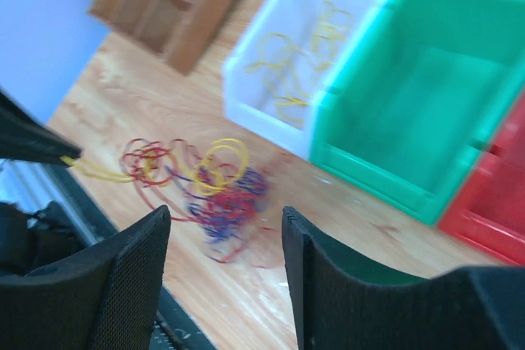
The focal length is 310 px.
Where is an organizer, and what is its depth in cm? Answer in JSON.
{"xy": [440, 65], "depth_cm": 31.1}
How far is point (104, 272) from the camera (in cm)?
7.5
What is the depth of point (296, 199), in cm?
34.0
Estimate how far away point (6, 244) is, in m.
0.353
